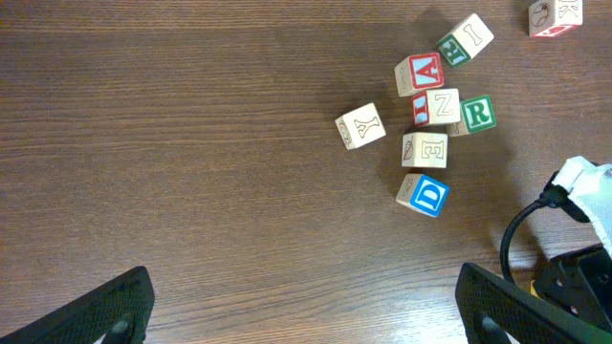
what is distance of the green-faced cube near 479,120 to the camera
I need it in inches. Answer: 11.0
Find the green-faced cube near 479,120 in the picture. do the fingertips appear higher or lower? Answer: lower
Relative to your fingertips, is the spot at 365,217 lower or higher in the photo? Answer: higher
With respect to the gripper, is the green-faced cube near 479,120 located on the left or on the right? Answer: right
